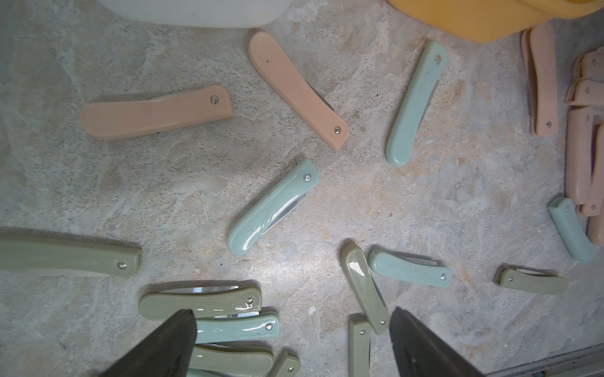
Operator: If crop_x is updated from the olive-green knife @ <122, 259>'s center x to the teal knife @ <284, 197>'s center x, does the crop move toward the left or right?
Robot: Right.
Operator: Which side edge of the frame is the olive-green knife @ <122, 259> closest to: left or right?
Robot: Left.
